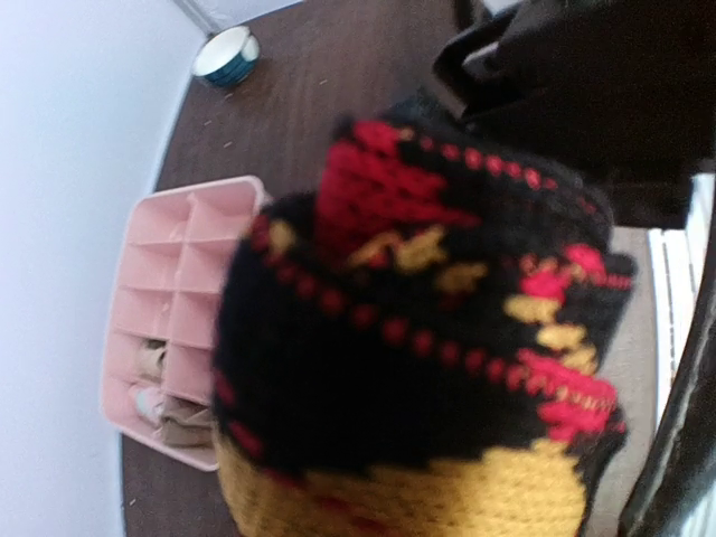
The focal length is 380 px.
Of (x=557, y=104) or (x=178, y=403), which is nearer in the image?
(x=557, y=104)

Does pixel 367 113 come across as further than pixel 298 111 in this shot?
No

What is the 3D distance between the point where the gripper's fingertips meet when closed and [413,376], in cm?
7.1

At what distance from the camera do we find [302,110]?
0.494 metres

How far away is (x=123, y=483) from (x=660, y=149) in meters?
0.701

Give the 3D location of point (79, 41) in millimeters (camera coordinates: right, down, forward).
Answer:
(-468, -387, 404)

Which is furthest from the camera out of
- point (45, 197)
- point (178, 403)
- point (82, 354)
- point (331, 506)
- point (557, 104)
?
point (82, 354)

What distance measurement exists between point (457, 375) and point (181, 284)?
0.432 metres

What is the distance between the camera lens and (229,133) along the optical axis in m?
0.535

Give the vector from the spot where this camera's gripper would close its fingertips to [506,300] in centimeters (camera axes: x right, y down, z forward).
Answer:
(1.3, -5.1, -5.7)

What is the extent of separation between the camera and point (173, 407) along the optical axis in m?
0.364

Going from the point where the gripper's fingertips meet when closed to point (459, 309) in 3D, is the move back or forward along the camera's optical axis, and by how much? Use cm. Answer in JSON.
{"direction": "back", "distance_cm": 5.6}

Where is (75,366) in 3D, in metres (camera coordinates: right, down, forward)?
(-0.444, 0.131, 0.445)

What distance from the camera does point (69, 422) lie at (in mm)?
421

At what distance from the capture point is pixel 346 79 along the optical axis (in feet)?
1.577

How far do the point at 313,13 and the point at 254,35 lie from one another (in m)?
0.128

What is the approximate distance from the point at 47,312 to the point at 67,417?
0.162 m

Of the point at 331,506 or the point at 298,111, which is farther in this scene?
the point at 298,111

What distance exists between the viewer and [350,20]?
1.690 feet

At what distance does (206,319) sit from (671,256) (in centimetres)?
53.3

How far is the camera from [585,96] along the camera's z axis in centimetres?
6.4

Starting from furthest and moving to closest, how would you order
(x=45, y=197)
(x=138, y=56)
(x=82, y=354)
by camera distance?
(x=138, y=56), (x=82, y=354), (x=45, y=197)

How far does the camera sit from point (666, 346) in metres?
0.280

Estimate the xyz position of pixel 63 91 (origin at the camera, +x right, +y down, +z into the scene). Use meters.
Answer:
(-0.469, -0.291, 0.398)

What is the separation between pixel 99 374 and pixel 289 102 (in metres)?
0.518

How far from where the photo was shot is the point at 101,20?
1.407 ft

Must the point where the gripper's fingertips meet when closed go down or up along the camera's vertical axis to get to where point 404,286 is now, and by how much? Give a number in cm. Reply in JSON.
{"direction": "up", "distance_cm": 5.2}
